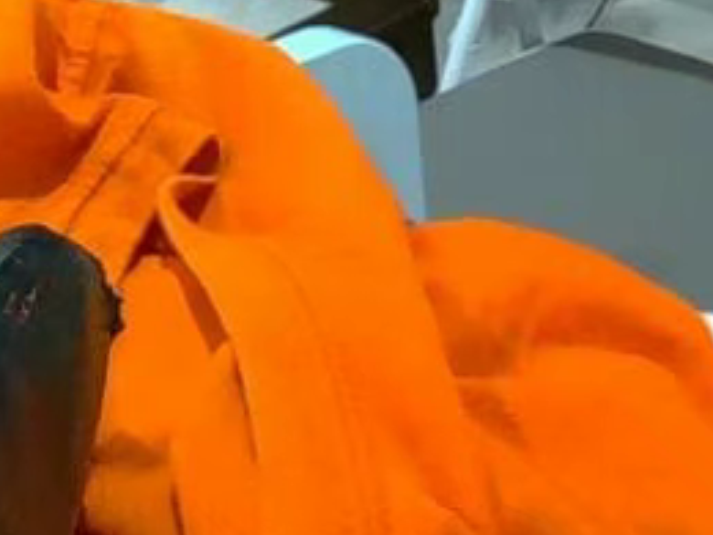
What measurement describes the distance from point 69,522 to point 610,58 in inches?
34.62

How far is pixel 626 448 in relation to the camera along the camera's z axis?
0.599 feet

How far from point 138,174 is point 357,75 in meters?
0.203

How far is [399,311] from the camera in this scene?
19.8 cm

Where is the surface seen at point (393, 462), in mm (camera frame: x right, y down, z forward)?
(6, 29, 164)

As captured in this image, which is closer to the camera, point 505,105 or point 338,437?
point 338,437

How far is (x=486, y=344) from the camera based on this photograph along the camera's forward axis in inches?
8.01

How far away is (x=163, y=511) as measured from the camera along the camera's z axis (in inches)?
6.62

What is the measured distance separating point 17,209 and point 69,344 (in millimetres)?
173

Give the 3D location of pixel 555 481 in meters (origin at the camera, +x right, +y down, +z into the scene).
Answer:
(0.031, 0.034, 0.172)

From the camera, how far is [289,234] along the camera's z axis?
0.235 metres

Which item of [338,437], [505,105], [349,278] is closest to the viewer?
[338,437]

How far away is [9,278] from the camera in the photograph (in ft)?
0.292

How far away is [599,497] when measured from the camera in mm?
172

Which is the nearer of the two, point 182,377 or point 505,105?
point 182,377

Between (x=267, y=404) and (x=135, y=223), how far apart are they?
0.105 meters

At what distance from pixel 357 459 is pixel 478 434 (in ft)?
0.082

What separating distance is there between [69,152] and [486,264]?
0.374 ft

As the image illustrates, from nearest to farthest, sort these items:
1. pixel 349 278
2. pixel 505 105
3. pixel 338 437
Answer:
pixel 338 437, pixel 349 278, pixel 505 105

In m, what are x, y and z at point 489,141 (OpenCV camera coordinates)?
(0.099, -0.092, 0.814)

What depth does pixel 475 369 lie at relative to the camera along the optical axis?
0.656 ft

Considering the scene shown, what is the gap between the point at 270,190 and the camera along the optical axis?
26.0cm

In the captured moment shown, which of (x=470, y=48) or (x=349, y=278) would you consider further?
(x=470, y=48)
